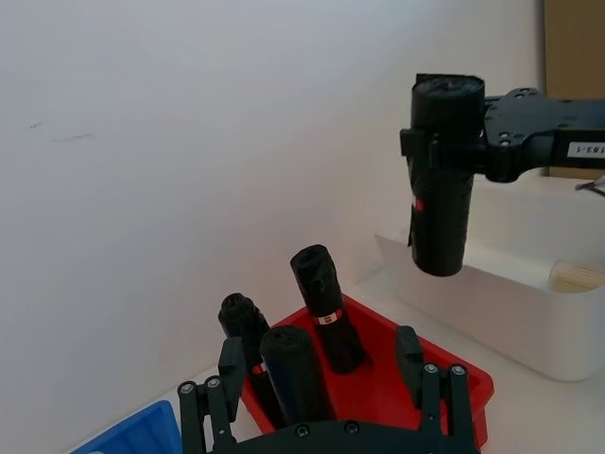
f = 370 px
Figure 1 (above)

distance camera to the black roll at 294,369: 0.28 meters
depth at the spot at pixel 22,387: 0.43 meters
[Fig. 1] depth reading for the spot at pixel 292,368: 0.27 meters
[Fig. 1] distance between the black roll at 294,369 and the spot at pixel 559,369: 0.26 meters
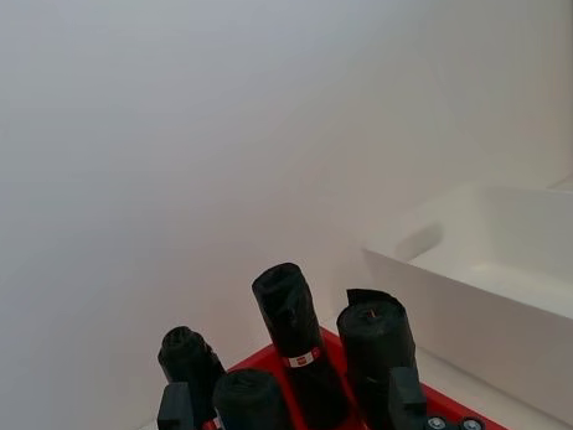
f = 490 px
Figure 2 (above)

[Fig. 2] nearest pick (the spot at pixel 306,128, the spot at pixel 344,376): the spot at pixel 344,376
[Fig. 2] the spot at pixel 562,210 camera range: 0.52 meters
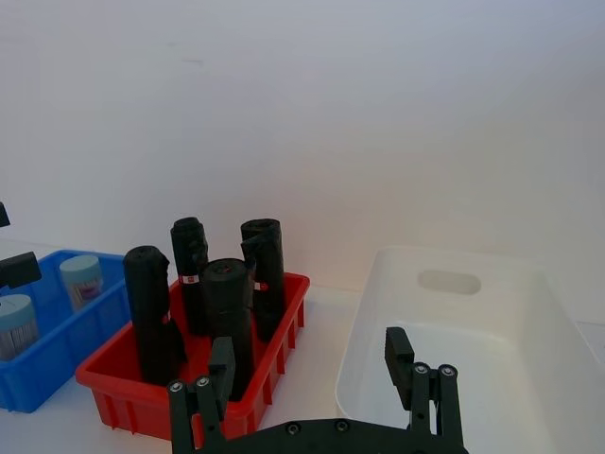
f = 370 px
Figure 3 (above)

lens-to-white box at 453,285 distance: 0.48 meters
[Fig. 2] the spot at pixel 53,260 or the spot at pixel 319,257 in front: the spot at pixel 53,260
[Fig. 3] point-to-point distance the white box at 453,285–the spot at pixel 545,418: 0.17 meters
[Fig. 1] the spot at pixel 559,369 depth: 0.35 meters
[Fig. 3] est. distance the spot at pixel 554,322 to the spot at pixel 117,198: 0.68 meters
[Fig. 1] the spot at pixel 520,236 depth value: 0.54 meters
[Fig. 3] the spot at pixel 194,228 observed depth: 0.45 meters
